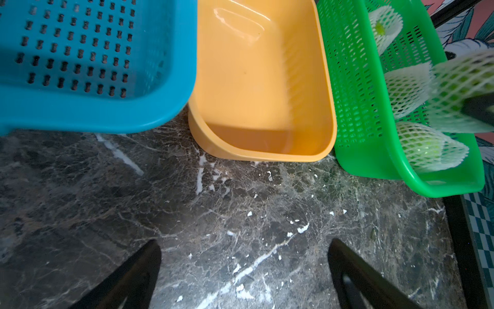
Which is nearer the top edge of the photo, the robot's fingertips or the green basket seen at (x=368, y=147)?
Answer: the green basket seen at (x=368, y=147)
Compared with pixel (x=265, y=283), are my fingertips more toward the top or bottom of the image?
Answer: top
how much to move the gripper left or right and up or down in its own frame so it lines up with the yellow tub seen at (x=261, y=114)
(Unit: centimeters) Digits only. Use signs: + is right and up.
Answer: (+2.5, +2.4)
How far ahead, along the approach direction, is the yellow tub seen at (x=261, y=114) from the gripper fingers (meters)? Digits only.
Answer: 0.164
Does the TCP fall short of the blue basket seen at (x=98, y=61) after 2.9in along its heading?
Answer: yes
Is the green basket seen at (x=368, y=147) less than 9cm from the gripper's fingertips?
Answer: no
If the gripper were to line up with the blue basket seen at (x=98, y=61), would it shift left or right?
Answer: left
